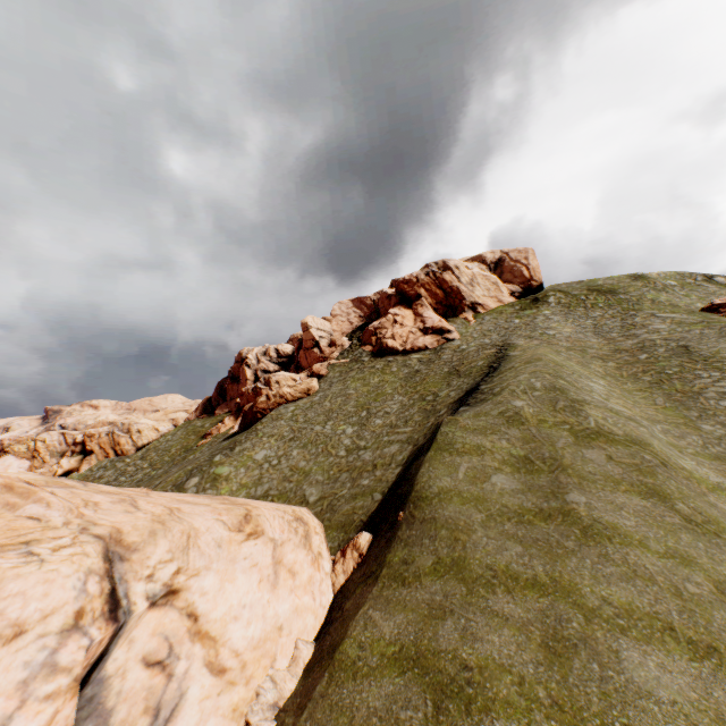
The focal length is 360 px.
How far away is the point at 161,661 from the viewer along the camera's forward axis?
8.85m

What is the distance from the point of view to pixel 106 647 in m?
7.87

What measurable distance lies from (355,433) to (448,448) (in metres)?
17.3

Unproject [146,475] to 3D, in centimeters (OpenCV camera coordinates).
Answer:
(-2885, 1507, 4847)

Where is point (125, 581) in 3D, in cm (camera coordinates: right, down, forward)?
(-584, 536, 891)

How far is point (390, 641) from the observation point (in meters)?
9.95

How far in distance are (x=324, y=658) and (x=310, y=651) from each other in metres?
1.31

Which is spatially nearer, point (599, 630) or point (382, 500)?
point (599, 630)

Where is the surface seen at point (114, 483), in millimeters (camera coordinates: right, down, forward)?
(-34511, 16745, 50312)

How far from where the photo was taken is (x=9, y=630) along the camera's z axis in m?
6.35

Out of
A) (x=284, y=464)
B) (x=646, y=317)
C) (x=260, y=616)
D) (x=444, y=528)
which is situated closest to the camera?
(x=260, y=616)

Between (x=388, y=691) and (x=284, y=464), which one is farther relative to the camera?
(x=284, y=464)

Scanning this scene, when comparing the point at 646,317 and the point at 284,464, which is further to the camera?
the point at 646,317

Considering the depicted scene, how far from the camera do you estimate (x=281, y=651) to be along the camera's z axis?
11.3 metres

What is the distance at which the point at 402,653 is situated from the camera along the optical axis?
9.45 m

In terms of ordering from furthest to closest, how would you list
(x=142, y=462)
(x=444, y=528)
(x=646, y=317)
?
(x=142, y=462)
(x=646, y=317)
(x=444, y=528)

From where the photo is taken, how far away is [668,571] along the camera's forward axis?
34.4 ft

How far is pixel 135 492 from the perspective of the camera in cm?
1395

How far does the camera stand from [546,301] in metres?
53.9

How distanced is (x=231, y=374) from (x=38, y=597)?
65.2 m

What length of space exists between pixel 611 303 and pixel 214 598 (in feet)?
183

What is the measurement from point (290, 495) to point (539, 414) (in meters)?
19.2

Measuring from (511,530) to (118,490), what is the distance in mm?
14452
